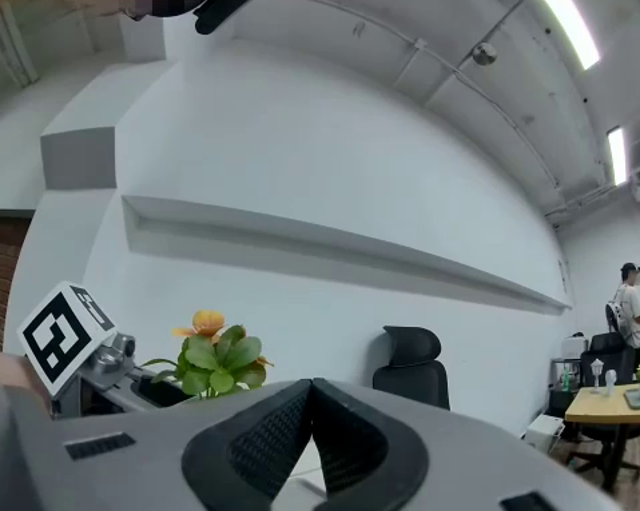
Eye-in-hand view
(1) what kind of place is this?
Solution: Indoor office or workshop space
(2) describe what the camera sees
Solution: A wide-angle view past black gripper fingers shows a large white wall, a leafy plant with orange flowers, a cube with a black and white marker, dark office chairs and someone standing near a wooden-topped table on the right.
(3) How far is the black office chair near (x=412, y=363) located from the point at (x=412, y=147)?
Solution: 1231 mm.
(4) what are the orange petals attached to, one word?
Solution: Plant
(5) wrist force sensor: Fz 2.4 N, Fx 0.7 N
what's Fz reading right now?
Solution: Fz is reading 2.4 N.
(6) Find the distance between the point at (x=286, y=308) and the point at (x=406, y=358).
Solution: 519 mm.
